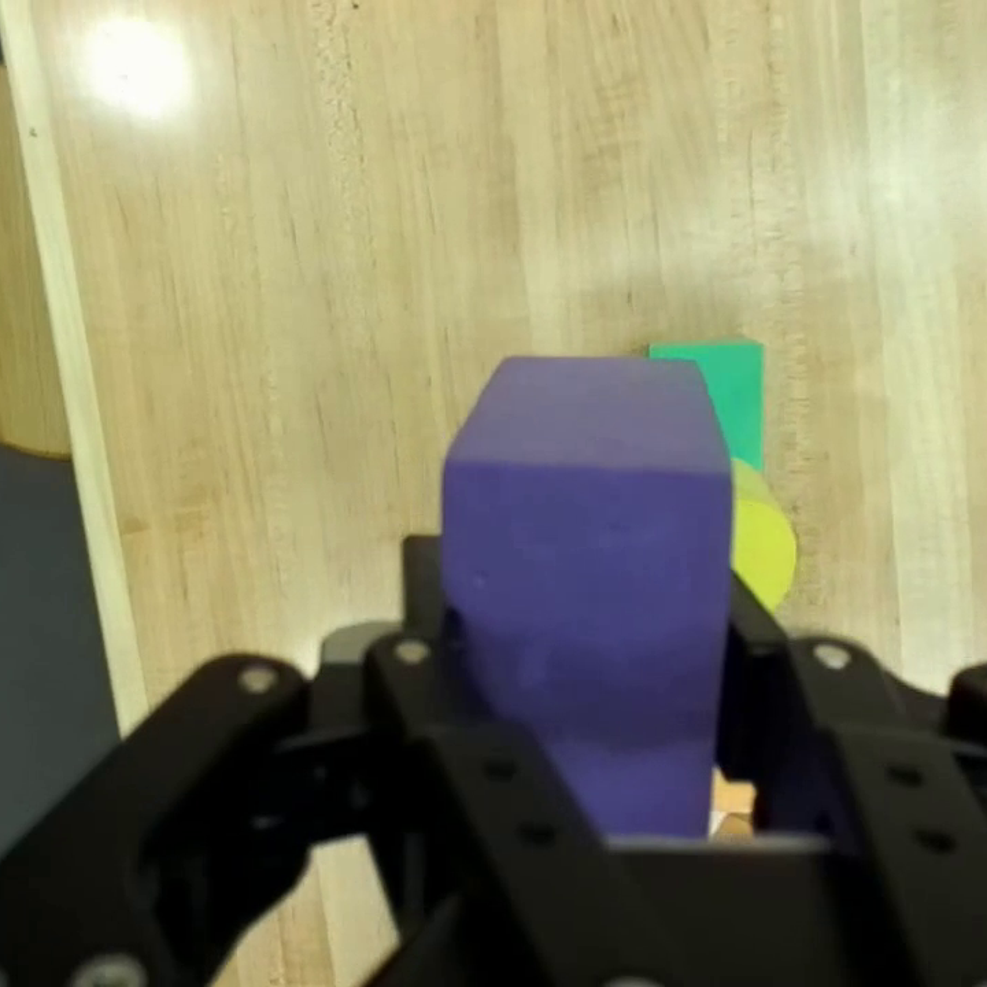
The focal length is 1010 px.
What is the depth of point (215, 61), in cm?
44.7
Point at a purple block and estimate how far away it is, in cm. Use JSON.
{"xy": [590, 474], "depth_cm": 13.2}
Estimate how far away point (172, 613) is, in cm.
49.9
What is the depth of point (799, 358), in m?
0.399
